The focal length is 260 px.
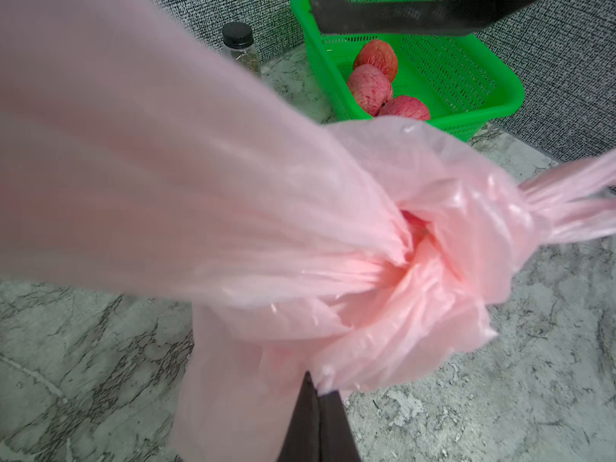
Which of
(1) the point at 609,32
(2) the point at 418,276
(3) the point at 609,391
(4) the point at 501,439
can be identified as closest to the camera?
(2) the point at 418,276

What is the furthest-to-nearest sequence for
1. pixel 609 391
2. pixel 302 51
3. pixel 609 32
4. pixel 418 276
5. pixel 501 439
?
pixel 302 51
pixel 609 32
pixel 609 391
pixel 501 439
pixel 418 276

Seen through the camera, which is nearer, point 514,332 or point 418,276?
point 418,276

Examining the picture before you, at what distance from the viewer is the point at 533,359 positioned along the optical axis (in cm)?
27.6

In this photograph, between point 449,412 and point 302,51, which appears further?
point 302,51

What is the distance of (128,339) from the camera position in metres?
0.265

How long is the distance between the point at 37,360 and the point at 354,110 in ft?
1.339

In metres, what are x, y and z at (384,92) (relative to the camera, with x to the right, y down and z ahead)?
(0.113, -0.190, 0.381)

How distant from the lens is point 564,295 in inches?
12.34

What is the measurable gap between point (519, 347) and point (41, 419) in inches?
18.81

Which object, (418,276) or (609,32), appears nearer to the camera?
(418,276)

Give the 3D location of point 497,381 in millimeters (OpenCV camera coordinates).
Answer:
(199, 148, 264)

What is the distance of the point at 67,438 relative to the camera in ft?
0.740

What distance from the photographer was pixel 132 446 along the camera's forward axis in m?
0.225

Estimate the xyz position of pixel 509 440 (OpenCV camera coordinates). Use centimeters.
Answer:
(19.4, 18.9, 24.0)

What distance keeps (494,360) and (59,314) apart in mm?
465

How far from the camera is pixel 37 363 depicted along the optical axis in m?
0.252

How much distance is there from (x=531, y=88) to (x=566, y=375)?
17.82 inches

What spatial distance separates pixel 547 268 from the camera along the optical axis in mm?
330

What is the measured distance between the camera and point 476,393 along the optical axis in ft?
0.846

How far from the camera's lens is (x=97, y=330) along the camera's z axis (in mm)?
267

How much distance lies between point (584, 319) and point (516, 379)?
0.126 m

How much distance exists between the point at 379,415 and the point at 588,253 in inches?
14.15
